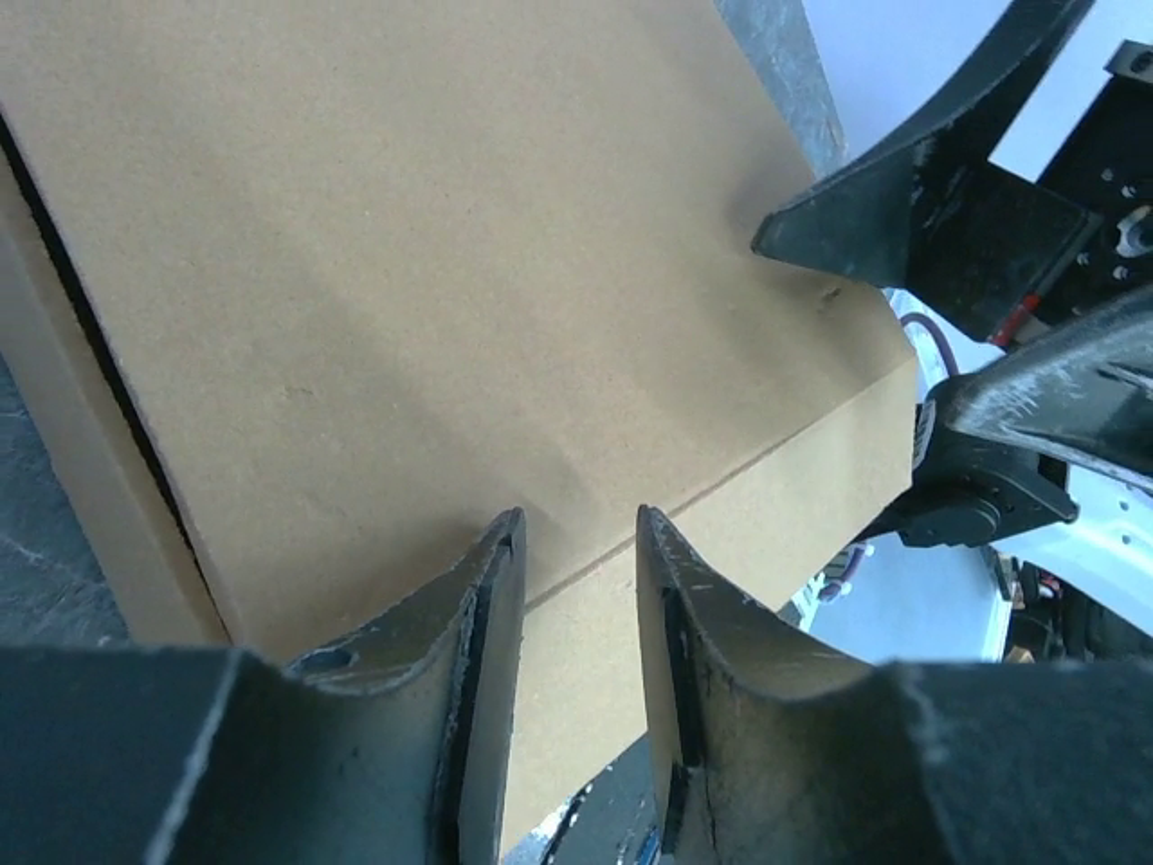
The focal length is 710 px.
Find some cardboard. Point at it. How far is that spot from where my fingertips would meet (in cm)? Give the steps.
Where the fingertips would meet: at (576, 526), depth ≈ 14.9 cm
Cardboard: at (418, 271), depth ≈ 15.5 cm
Ahead = object depth − fingertip depth = 15.5 − 14.9 = 0.6 cm
Right of the fingertips ≈ -3.5 cm
Down from the fingertips ≈ -5.5 cm
Total distance = √(ahead² + right² + down²) = √(0.6² + (-3.5)² + (-5.5)²) = 6.5 cm
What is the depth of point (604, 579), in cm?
16.9
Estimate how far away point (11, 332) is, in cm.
14.7
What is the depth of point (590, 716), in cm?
17.4
